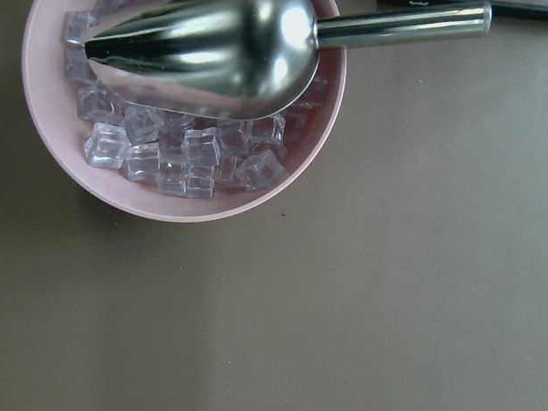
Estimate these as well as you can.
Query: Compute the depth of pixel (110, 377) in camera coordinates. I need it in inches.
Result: 13.6 inches
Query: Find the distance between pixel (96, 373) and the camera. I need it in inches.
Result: 13.6 inches
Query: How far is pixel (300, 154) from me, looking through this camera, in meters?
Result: 0.272 meters
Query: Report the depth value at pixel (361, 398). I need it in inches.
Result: 13.8 inches
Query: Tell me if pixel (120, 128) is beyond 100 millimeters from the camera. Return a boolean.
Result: true
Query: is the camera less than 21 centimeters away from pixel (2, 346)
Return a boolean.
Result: false
